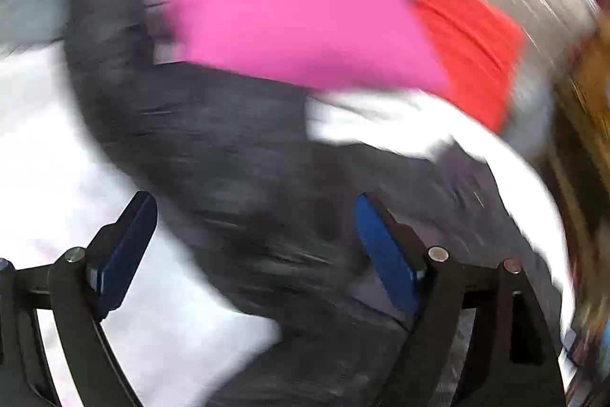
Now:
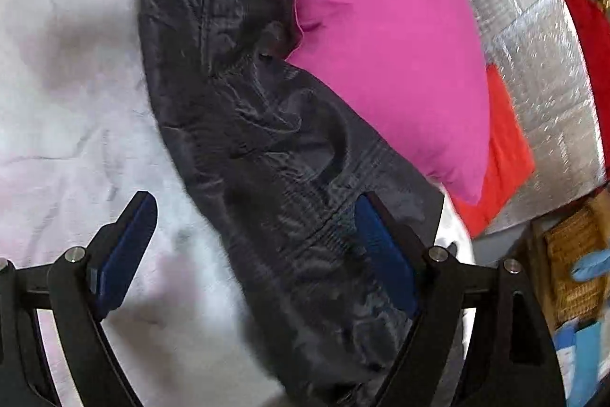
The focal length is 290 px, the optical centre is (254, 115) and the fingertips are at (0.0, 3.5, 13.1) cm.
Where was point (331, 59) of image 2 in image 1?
[215, 45]
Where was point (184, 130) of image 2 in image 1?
[117, 142]
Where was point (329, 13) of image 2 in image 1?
[197, 11]
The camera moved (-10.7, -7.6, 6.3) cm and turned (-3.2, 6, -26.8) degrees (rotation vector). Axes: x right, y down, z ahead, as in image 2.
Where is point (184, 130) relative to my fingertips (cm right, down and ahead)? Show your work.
In image 1: (117, 142)
Lens distortion: too large to triangulate
Estimated depth ≈ 17.0 cm
Right of the camera = (x - centre x) · depth / focal length = (184 - 254) · 17.0 / 290 = -4.1 cm
Down from the camera = (y - centre y) · depth / focal length = (130 - 115) · 17.0 / 290 = 0.9 cm
Offset = (right, down, depth) - fingertips = (-4.1, 0.9, 17.0) - (0.0, 3.5, 13.1) = (-4.1, -2.6, 3.9) cm
If I closed now, would that point be between the fingertips? no
